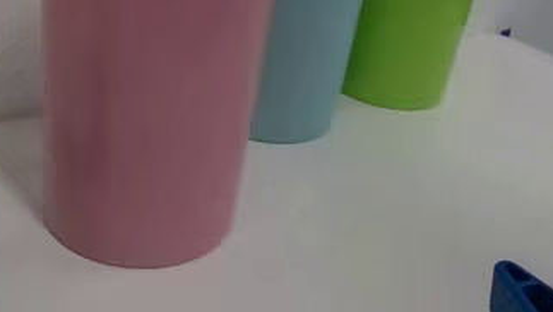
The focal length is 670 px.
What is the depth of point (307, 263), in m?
0.509
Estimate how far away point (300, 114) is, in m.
0.669
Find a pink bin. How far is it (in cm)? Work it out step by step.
Position in the image: (149, 88)
Edges: (45, 88), (255, 88)
Size in the image = 255 − 45 = 210 px
Real size ≈ 14.3 cm
Distance from the camera = focal length × real size ÷ size in the image = 670 × 14.3 ÷ 210 = 45.6 cm
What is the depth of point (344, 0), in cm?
62.7
